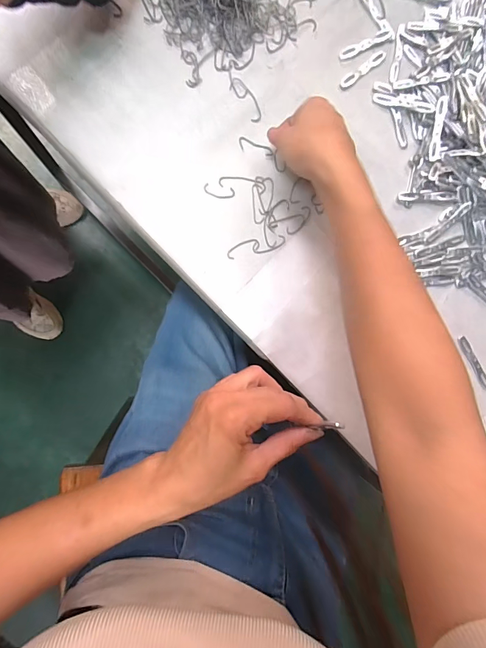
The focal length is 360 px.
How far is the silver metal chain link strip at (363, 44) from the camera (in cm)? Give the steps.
Endpoints: (339, 58), (393, 32)
Real size ~ 6.8 cm
Apparent size = sqrt((393 - 339)**2 + (58 - 32)**2) = 60 px
Depth = focal length * real size / apparent size = 360 * 6.8 / 60 = 40.8 cm
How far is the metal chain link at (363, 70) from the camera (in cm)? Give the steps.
Endpoints: (340, 87), (385, 52)
Real size ~ 6.5 cm
Apparent size = sqrt((385 - 340)**2 + (87 - 52)**2) = 57 px
Depth = focal length * real size / apparent size = 360 * 6.5 / 57 = 41.1 cm
